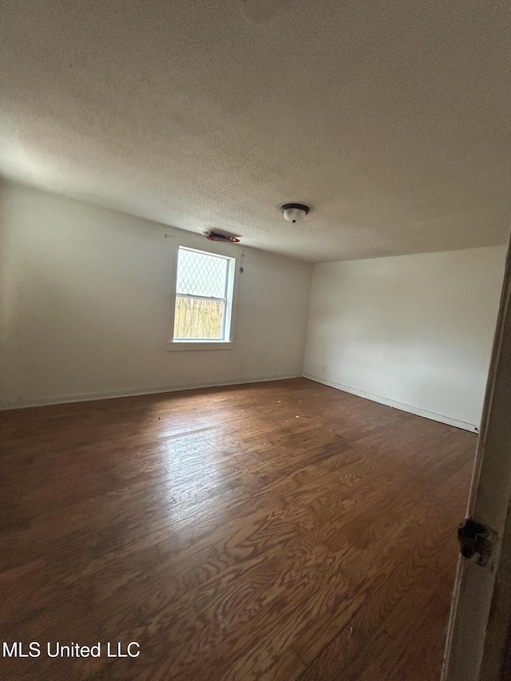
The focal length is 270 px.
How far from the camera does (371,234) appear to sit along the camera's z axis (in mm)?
3227

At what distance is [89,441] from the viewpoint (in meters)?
2.36

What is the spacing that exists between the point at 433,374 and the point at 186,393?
11.6 ft

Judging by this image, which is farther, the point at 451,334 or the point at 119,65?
the point at 451,334

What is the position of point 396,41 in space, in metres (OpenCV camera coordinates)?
(0.53, -1.13, 1.01)

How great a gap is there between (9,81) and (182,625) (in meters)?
2.65

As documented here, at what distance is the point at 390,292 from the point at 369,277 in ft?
1.56

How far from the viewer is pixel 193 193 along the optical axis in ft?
8.25

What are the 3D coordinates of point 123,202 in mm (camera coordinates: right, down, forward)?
(-1451, -1517, 2930)

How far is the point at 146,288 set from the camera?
3590 millimetres

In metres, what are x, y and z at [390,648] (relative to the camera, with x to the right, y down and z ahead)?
(0.53, 1.20, 1.04)

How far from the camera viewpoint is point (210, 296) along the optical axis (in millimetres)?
4301

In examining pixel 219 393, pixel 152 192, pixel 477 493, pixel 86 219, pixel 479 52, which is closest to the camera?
pixel 477 493

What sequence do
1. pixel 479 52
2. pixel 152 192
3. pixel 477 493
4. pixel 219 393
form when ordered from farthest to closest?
pixel 219 393
pixel 152 192
pixel 479 52
pixel 477 493

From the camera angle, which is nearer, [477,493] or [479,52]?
[477,493]

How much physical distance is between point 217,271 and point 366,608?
409 cm

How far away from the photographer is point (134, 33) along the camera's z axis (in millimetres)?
1081

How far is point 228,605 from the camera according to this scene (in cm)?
114

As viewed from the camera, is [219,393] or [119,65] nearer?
[119,65]

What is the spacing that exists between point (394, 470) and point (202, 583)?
1.81 metres

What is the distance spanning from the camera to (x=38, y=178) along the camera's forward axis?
8.32 ft

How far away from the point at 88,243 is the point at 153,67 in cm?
244

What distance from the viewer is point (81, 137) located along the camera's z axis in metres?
1.80
